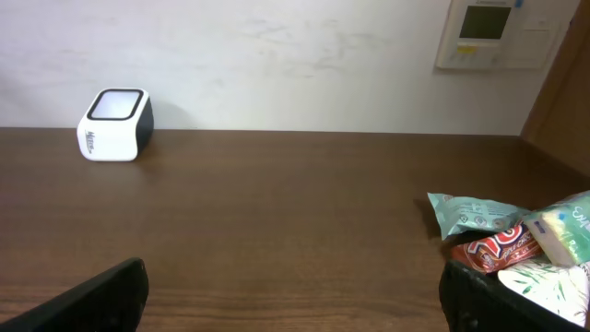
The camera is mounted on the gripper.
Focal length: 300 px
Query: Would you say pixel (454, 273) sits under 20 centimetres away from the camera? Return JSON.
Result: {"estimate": true}
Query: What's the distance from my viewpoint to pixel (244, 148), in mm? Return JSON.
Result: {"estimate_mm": 555}
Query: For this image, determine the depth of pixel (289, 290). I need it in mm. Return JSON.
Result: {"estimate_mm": 290}
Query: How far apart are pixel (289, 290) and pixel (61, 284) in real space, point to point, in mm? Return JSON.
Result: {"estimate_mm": 219}
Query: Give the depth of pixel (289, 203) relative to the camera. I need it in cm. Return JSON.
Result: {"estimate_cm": 41.4}
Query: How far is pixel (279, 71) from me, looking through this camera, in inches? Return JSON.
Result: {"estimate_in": 22.6}
